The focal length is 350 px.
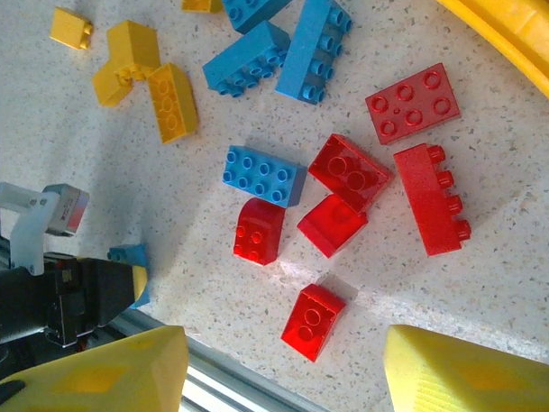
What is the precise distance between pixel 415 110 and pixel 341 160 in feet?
0.18

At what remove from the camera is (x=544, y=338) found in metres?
0.20

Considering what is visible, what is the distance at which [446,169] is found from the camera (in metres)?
0.22

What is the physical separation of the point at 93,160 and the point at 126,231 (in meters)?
0.10

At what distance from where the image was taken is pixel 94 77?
0.37 meters

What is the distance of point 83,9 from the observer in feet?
1.28

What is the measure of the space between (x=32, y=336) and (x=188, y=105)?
0.33 meters

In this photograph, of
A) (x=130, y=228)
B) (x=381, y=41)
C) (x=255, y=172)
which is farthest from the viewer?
(x=130, y=228)

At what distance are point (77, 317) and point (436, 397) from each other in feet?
0.99

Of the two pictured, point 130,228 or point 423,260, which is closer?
point 423,260

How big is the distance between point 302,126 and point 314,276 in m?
0.12

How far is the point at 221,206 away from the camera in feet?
1.05

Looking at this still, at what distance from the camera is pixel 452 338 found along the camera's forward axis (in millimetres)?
79

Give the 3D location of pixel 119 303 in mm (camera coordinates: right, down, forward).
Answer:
(-142, 89, 321)

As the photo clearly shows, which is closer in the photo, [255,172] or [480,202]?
[480,202]

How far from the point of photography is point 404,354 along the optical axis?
3.11 inches

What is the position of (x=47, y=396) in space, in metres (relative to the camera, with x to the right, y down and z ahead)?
(-0.038, 0.032, 0.059)

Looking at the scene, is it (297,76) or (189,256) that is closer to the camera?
(297,76)

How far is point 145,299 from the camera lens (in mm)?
382

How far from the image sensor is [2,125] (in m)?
0.52

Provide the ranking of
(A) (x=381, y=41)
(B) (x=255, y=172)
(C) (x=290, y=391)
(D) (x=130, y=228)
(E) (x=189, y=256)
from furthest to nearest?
(D) (x=130, y=228) > (E) (x=189, y=256) > (C) (x=290, y=391) > (B) (x=255, y=172) > (A) (x=381, y=41)

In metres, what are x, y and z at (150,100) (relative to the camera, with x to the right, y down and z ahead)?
(-0.122, -0.104, 0.352)

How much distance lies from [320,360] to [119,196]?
0.903 feet
